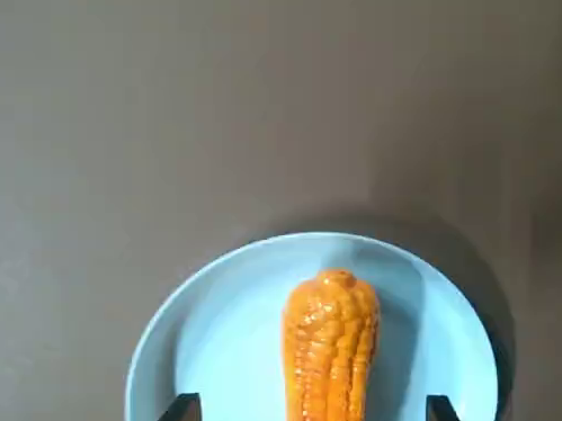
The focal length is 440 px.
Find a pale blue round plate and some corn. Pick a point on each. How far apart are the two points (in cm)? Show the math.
Pale blue round plate: pixel (442, 339), depth ≈ 22.8 cm
Corn: pixel (331, 360), depth ≈ 19.0 cm
Difference in the image plane ≈ 5.7 cm
Depth difference = 22.8 - 19.0 = 3.8 cm
Distance = sqrt(difference in the image plane^2 + depth difference^2) = sqrt(5.7^2 + 3.8^2) = 6.9 cm
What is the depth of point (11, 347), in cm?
21.3
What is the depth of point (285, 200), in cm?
21.1
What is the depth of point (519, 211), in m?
0.224
